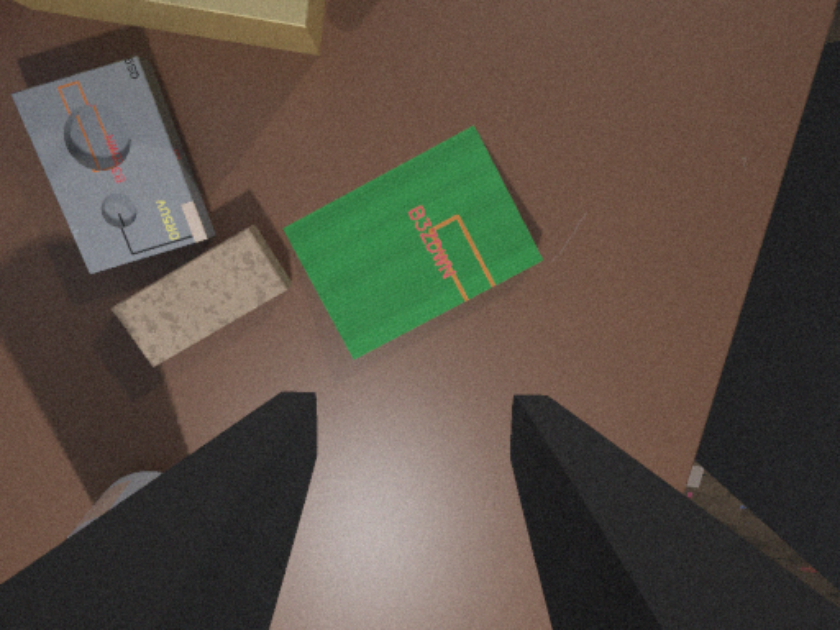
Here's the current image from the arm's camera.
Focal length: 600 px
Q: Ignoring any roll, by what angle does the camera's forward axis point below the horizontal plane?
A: Approximately 76°
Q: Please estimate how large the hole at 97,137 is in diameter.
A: Approximately 1.1 inches
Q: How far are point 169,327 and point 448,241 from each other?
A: Approximately 5.3 inches
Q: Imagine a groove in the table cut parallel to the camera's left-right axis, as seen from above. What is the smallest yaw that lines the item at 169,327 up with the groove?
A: Approximately 29°
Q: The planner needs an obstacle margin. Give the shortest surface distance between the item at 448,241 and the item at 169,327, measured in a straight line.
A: Approximately 0.4 inches
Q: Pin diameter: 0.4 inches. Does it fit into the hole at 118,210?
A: Yep
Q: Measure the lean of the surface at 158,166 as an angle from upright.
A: Approximately 90°
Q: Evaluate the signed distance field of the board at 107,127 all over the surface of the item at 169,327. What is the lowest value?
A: Approximately 0.2 inches
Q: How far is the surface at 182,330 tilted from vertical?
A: Approximately 90°
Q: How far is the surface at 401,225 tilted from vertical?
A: Approximately 79°
